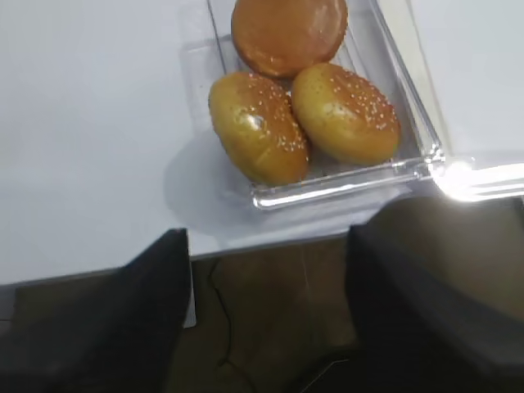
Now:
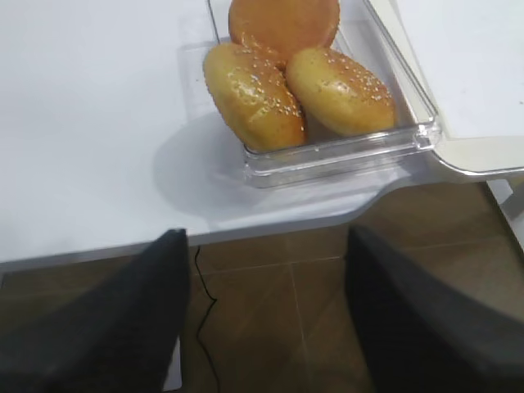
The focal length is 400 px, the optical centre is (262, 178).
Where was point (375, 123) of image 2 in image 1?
[379, 152]
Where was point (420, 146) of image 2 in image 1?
[421, 176]
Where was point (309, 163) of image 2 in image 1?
[313, 193]
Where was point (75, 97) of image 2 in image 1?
[82, 108]
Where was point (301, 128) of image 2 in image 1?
[306, 159]
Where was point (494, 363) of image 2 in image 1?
on the gripper
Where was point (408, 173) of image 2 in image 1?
[411, 190]
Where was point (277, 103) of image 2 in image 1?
[283, 141]
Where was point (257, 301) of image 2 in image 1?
hidden
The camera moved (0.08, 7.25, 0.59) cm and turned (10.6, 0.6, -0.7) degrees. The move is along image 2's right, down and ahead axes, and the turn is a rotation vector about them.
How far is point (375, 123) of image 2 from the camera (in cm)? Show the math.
In image 1: (379, 152)
Lens distortion: small
With the camera's turn undone = (379, 152) rotated by (-10.6, -0.6, 0.7) degrees = (375, 228)
Parallax in y = 228 - 123 = 105 px
Pixels from centre = 228 - 178 = 50 px
Depth = (focal length * move down - pixels from centre * move ahead) / parallax = (400 * 7.25 - 50 * 0.59) / 105 = (2900 - 29.5) / 105 = 2870.5 / 105 = 27.3 cm
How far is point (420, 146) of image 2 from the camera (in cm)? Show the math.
In image 1: (421, 176)
Lens distortion: small
With the camera's turn undone = (421, 176) rotated by (-10.6, -0.6, 0.7) degrees = (418, 253)
Parallax in y = 253 - 146 = 107 px
Pixels from centre = 253 - 178 = 75 px
Depth = (focal length * move down - pixels from centre * move ahead) / parallax = (400 * 7.25 - 75 * 0.59) / 107 = (2900 - 44.25) / 107 = 2855.75 / 107 = 26.7 cm
